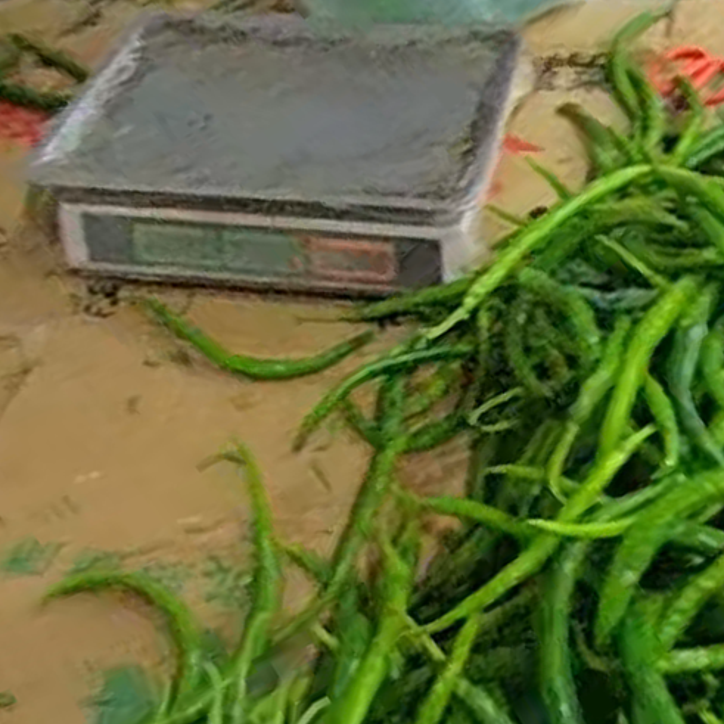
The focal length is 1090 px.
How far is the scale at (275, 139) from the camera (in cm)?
86.4
